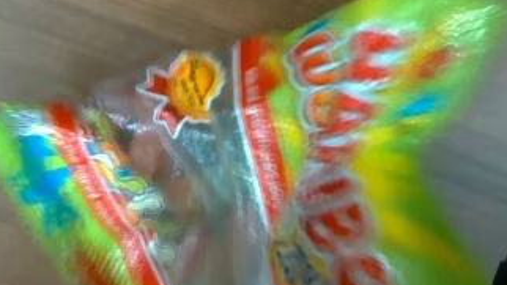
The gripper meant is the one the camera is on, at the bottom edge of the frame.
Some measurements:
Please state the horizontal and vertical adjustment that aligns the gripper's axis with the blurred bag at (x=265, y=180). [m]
0.010 right, then 0.023 down

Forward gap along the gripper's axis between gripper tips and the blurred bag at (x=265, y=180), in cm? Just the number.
6.6

